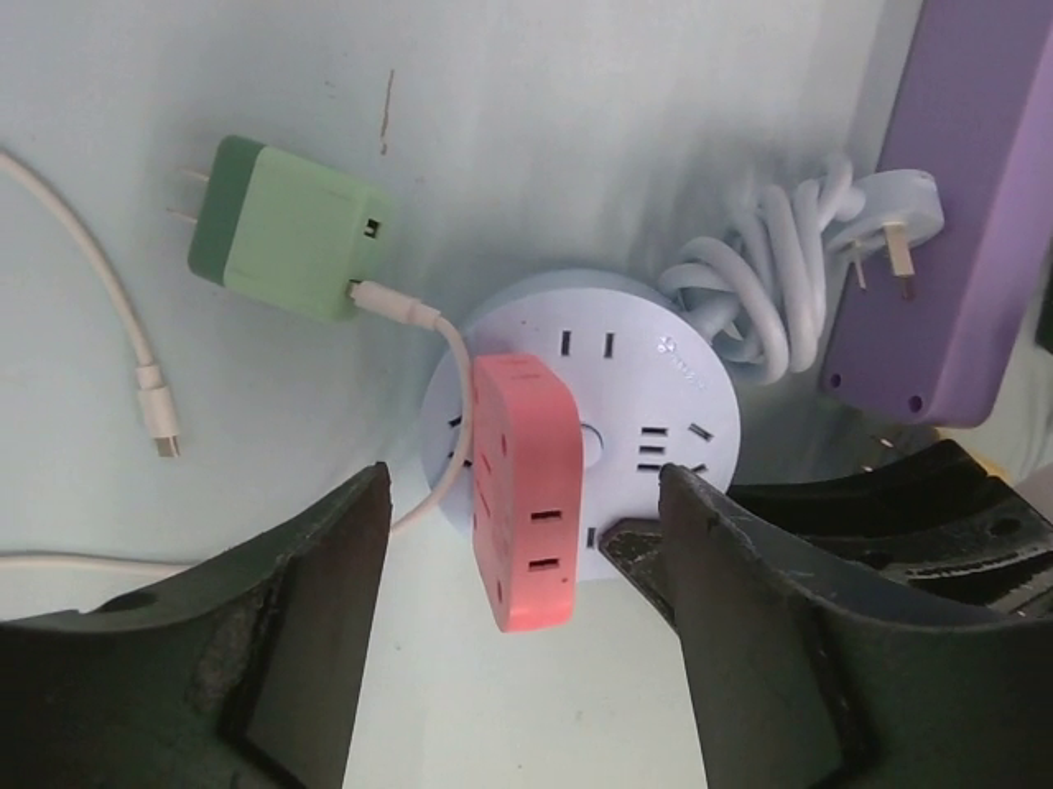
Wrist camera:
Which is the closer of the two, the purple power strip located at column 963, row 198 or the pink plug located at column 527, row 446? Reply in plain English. Checking the purple power strip located at column 963, row 198 against the pink plug located at column 527, row 446, the one with less depth is the pink plug.
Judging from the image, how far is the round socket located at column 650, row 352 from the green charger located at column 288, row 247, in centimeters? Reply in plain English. The vector from the round socket located at column 650, row 352 to the green charger located at column 288, row 247 has a length of 10.4 cm.
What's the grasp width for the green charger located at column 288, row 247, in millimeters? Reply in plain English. The green charger located at column 288, row 247 has a width of 47 mm.
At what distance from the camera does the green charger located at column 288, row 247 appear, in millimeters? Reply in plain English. The estimated depth of the green charger located at column 288, row 247 from the camera is 167 mm.
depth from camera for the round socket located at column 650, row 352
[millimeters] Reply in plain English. The round socket located at column 650, row 352 is at a depth of 184 mm.
